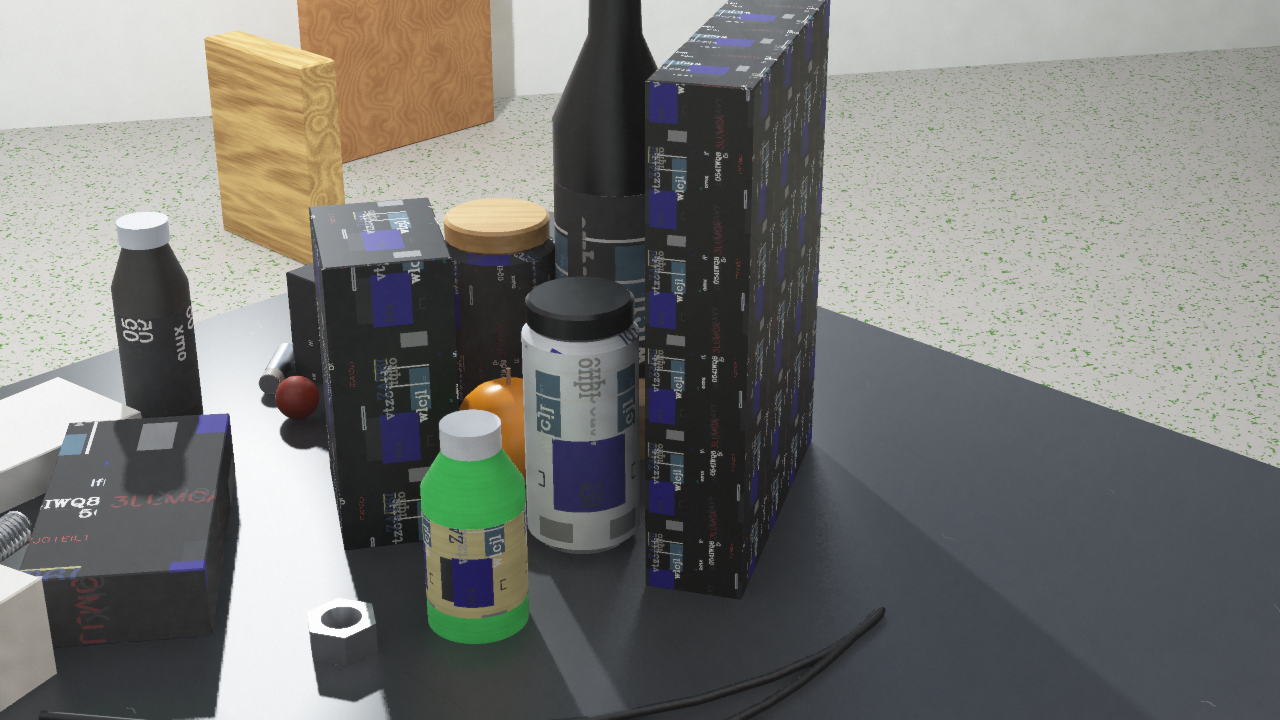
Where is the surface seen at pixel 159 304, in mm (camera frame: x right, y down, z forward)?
(-285, -33, 1076)

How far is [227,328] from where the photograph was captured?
1263mm

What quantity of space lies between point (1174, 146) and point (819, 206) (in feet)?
10.957

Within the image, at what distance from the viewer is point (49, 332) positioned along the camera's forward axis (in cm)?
320.5

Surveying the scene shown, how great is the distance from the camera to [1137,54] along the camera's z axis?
191.86 inches

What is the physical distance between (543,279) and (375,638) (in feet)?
0.970

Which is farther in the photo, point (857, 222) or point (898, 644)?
point (857, 222)

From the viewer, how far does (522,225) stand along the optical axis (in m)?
1.099

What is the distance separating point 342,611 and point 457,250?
10.94 inches

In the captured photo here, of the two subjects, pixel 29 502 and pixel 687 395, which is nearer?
pixel 687 395

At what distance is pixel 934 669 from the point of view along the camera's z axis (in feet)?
2.903

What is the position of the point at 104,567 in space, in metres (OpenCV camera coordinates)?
(-0.264, 0.102, 0.896)

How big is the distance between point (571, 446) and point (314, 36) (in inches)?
122.11

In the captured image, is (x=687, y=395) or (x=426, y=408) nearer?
(x=687, y=395)

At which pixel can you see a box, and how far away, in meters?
(383,359), 0.947 meters

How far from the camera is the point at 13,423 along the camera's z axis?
3.518ft

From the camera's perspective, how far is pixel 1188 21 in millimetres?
4867

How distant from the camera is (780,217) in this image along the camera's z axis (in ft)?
3.034
